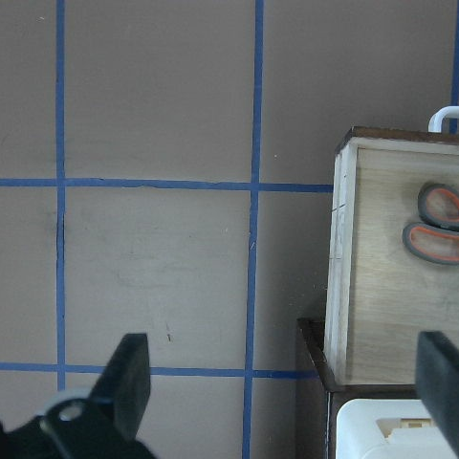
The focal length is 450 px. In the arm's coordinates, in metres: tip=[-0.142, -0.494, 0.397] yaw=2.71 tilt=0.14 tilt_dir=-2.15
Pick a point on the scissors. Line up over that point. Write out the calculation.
Scissors: at (454, 233)
Going straight down, the gripper lands at: (261, 238)
Error right in the image ≈ 0.185 m
Error up in the image ≈ 0.012 m
Image right, in the arm's axes = (cos(yaw), sin(yaw)) = (cos(2.71), sin(2.71)) = (-0.908, 0.418)
Image up, in the arm's axes = (-sin(yaw), cos(yaw)) = (-0.418, -0.908)
Move = error right * image right + error up * image up = 0.185 * (-0.908, 0.418) + 0.012 * (-0.418, -0.908) = (-0.173, 0.066) m
Goal = tip + move = (-0.142, -0.494) + (-0.173, 0.066) = (-0.315, -0.428) m
Length of the move = sqrt((-0.173)^2 + 0.066^2) = 0.185 m
Lined up before the move (within 0.02 m)? 0.185 >= 0.02, so no
